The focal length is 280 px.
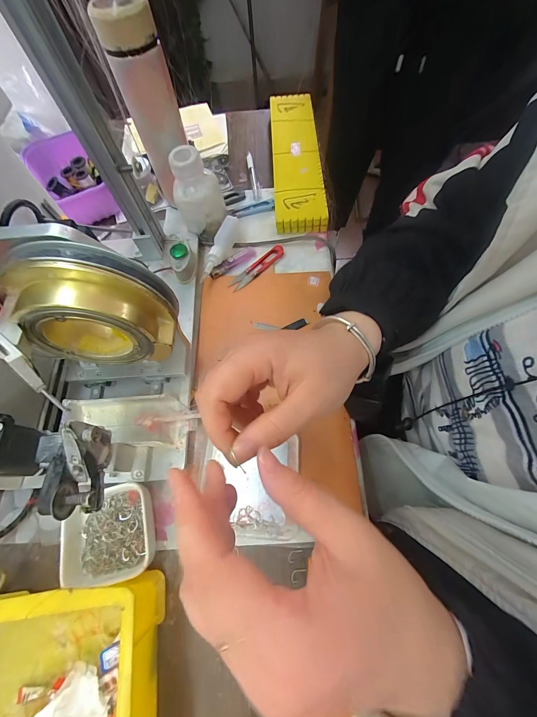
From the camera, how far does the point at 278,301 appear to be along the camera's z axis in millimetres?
399

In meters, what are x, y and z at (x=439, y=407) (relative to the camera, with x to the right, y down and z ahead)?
(0.161, 0.046, 0.266)

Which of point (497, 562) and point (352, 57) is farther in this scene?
point (352, 57)

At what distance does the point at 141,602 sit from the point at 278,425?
0.795 ft

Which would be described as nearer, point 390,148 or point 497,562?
point 497,562

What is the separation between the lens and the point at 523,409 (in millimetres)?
195

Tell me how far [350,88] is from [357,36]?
128 mm

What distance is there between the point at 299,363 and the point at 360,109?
986 millimetres

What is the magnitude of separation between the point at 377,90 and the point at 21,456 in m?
1.072

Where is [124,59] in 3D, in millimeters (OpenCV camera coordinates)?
(-158, -328, 310)

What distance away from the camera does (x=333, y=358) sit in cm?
18.5

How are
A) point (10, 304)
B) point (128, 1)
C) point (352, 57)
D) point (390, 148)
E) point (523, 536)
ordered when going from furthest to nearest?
point (390, 148), point (352, 57), point (128, 1), point (10, 304), point (523, 536)

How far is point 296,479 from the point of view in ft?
0.456

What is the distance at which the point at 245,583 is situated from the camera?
102 mm

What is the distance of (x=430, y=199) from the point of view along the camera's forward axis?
10.99 inches

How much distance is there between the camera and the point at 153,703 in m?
0.230

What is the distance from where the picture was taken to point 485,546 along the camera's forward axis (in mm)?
216

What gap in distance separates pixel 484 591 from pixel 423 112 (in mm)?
1034

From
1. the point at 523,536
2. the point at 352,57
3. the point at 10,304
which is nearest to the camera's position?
the point at 523,536

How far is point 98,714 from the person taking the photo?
22.8 centimetres

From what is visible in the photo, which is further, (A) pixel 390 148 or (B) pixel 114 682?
(A) pixel 390 148

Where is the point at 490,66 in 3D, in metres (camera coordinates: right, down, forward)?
(0.531, -0.698, 0.674)

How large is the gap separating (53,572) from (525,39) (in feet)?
4.156
